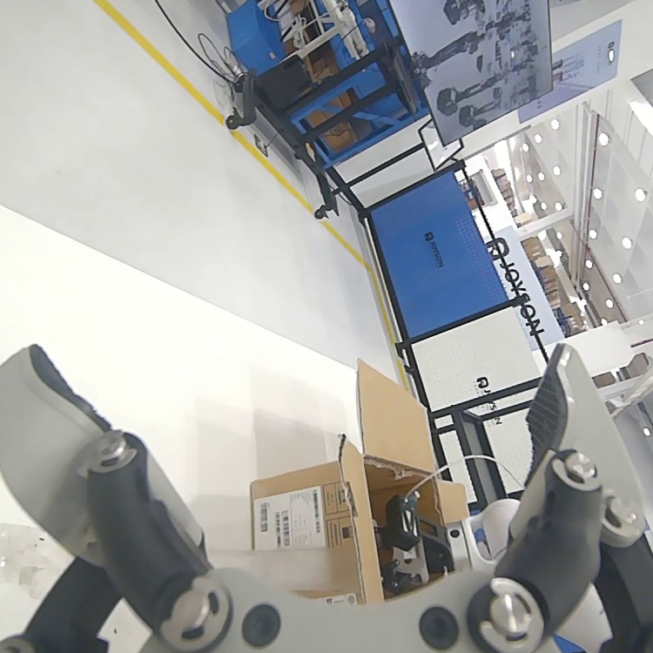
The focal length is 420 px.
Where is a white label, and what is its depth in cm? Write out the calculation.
Location: (286, 521)
Edges: (287, 492), (290, 547)
Size in the image = sqrt((290 - 287)**2 + (547 - 492)**2) = 55 px
Actual size ~ 6.0 cm
Distance = focal length * actual size / size in the image = 420 * 6.0 / 55 = 45.8 cm
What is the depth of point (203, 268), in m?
1.699
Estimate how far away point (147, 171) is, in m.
1.598
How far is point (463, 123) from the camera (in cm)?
290.5
